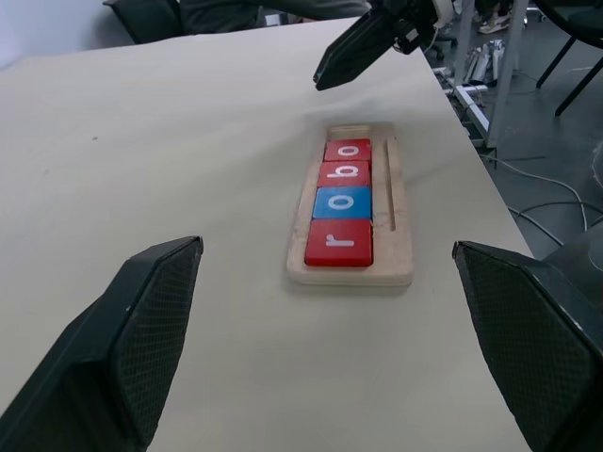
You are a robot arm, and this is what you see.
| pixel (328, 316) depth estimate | 0.166 m |
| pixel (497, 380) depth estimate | 0.082 m |
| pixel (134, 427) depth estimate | 0.063 m |
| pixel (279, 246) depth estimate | 0.207 m |
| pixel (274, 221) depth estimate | 0.225 m |
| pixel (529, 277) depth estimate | 0.071 m |
